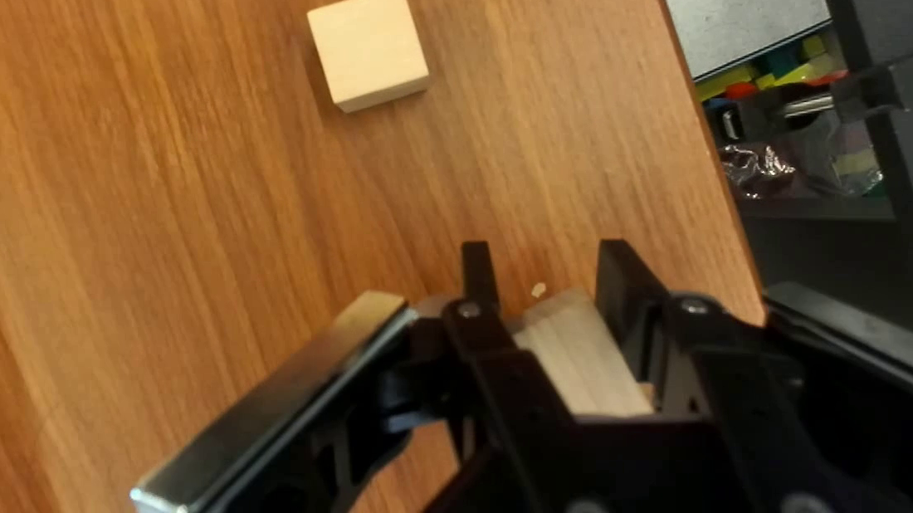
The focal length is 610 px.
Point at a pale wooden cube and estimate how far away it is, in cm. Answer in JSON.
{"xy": [366, 46], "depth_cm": 18.9}
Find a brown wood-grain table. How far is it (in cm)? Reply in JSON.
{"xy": [167, 232], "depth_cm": 22.2}
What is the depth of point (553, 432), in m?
0.084
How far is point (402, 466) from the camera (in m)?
0.103
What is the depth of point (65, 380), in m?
0.223
